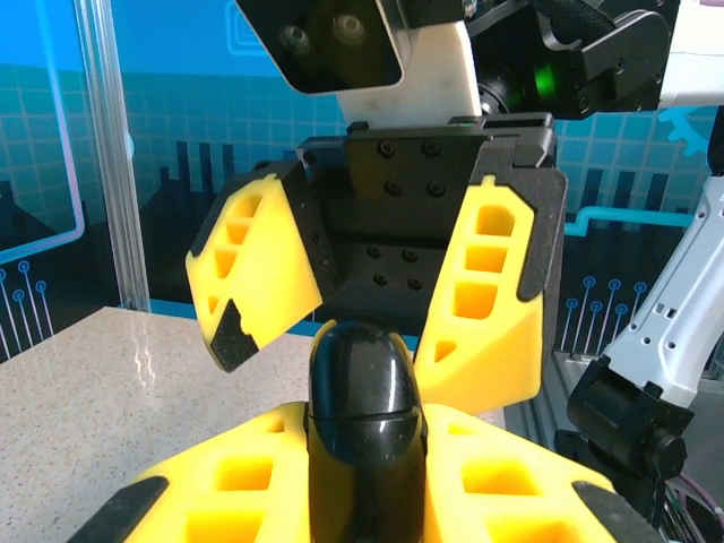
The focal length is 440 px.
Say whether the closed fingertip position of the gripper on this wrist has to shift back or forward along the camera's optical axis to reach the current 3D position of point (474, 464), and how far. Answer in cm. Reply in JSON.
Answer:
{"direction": "back", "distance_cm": 2.2}

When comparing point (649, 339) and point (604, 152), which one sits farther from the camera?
point (604, 152)

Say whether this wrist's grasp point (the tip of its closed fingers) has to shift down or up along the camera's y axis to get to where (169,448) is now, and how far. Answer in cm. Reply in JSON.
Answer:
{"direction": "down", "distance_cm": 16.3}

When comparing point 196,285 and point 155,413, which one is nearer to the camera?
point 196,285

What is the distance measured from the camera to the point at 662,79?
0.222m

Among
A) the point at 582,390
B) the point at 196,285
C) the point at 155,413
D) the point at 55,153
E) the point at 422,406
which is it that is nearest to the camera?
the point at 422,406

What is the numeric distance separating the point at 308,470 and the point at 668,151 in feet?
2.341

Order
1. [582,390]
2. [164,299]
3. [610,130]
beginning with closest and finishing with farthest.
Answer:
[582,390], [610,130], [164,299]

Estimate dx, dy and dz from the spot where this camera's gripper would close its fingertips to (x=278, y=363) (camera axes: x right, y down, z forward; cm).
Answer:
(-12.5, 10.4, 56.5)

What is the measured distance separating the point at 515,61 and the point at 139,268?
799 millimetres

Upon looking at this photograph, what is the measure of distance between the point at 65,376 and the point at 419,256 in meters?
0.631

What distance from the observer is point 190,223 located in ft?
2.623

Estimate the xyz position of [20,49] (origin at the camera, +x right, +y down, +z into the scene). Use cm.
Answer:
(-47.5, -30.9, 60.8)

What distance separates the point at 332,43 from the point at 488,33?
126 mm

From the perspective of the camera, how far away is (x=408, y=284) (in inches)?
7.22

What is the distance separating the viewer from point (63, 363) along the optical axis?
2.078 feet

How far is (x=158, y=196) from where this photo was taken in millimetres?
794

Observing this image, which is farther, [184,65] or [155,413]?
[184,65]

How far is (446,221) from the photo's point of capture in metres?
0.160

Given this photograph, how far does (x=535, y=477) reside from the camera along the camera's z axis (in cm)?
6.7

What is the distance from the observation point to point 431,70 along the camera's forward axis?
0.144 metres

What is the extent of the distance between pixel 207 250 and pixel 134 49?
743mm

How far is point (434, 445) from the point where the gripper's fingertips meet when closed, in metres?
0.021

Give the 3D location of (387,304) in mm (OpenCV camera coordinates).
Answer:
(44, 58, 760)

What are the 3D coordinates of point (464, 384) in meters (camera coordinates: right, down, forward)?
(0.024, 0.027, 0.103)

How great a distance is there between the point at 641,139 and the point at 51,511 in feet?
2.672

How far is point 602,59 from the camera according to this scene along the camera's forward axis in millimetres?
200
